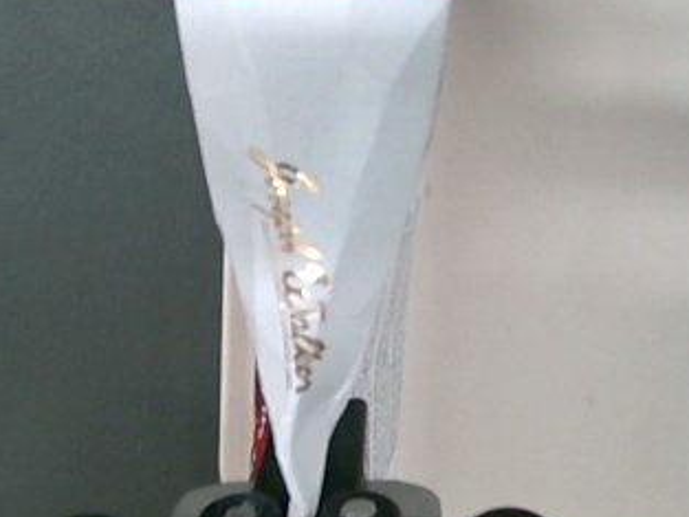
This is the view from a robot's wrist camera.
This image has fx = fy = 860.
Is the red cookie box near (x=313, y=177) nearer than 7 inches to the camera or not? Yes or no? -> Yes
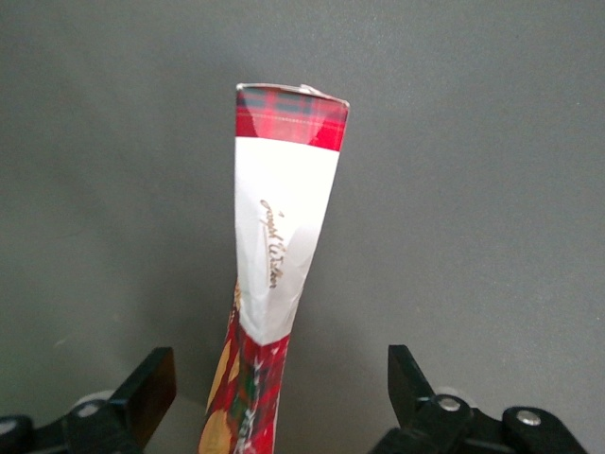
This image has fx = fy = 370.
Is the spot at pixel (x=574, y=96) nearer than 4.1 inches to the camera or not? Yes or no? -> No
